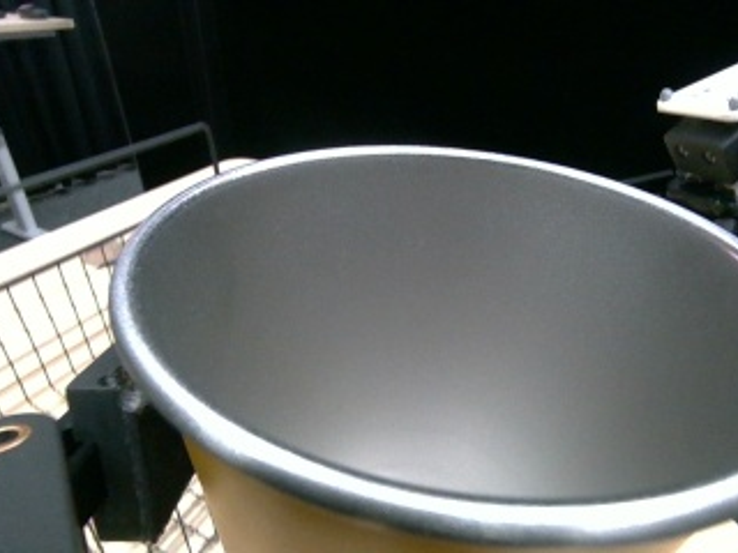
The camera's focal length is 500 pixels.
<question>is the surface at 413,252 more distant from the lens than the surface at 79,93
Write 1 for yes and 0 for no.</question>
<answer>0</answer>
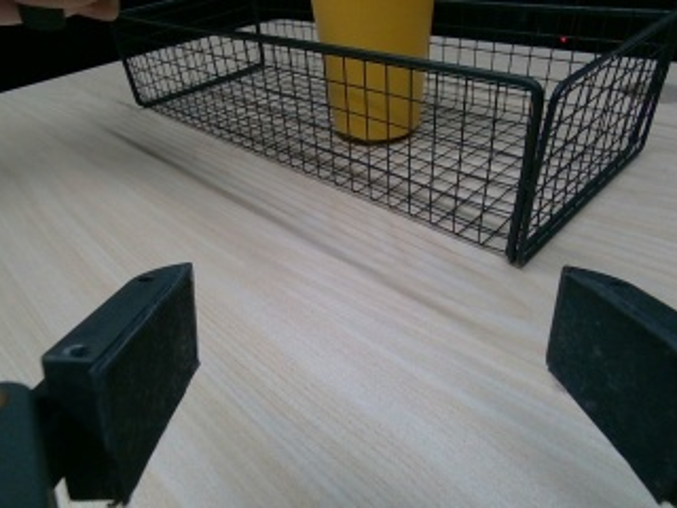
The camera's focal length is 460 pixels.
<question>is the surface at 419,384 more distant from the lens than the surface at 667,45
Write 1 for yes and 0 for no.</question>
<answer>0</answer>
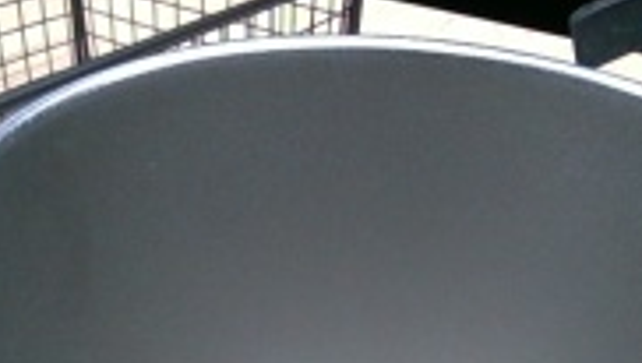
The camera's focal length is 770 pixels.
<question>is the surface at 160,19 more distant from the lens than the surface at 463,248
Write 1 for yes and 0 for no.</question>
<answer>1</answer>
